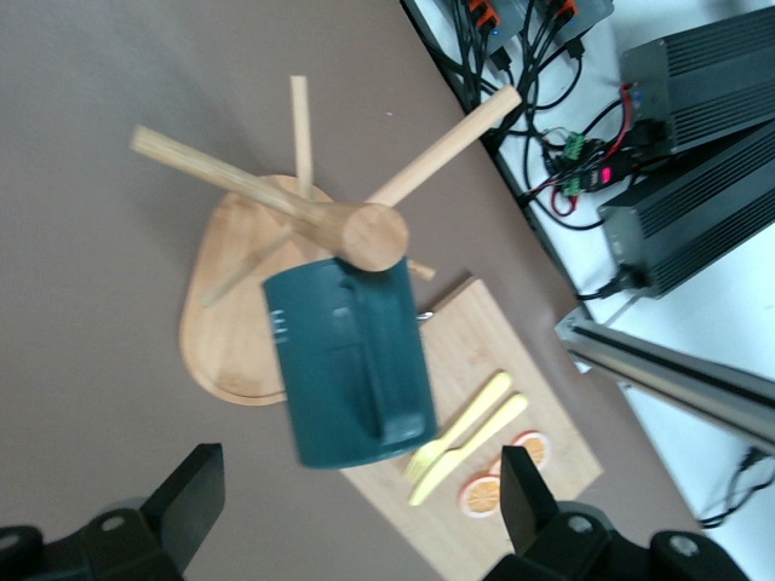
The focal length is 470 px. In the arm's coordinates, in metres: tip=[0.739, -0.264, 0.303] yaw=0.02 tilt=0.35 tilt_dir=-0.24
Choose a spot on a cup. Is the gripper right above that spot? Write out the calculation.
Cup: pixel (351, 369)
Spot straight below the gripper: (330, 415)
Offset right in the picture ≈ 0.009 m
Offset up in the picture ≈ 0.021 m
Picture right, in the arm's axes = (cos(yaw), sin(yaw)) = (cos(0.02), sin(0.02)) = (1.000, 0.020)
Picture up, in the arm's axes = (-sin(yaw), cos(yaw)) = (-0.020, 1.000)
Move = offset right × picture right + offset up × picture up = 0.009 × (1.000, 0.020) + 0.021 × (-0.020, 1.000) = (0.009, 0.021) m
New position = tip + move = (0.739, -0.264) + (0.009, 0.021) = (0.748, -0.243) m
Distance to move = √(0.009² + 0.021²) = 0.023 m
Lined up (within 0.02 m)? 0.023 ≥ 0.02, so no
